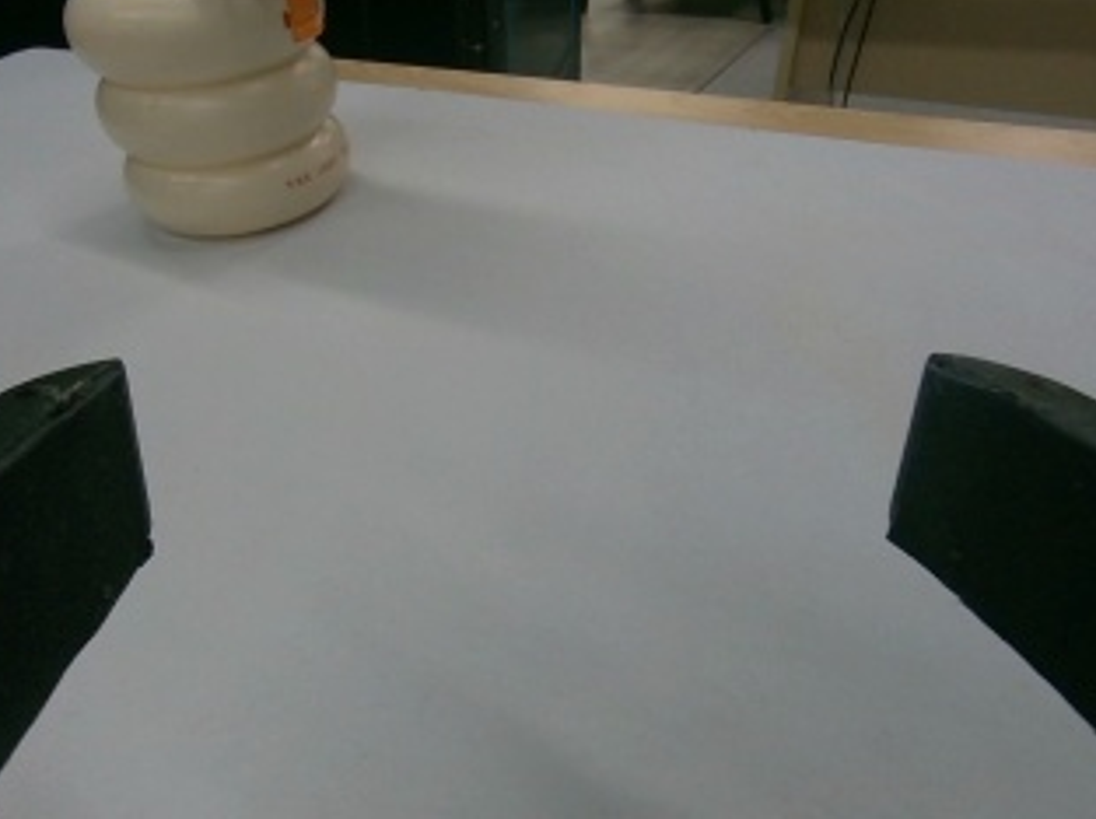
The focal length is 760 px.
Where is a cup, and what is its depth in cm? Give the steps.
Pixel: (215, 106)
Endpoints: (96, 108), (330, 108)
Size in pixels = 330 - 96 = 234 px
Real size: about 9.5 cm
Distance = focal length * real size / size in pixels = 760 * 9.5 / 234 = 30.9 cm
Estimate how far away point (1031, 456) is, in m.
0.073
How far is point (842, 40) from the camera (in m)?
1.294
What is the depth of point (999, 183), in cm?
31.1
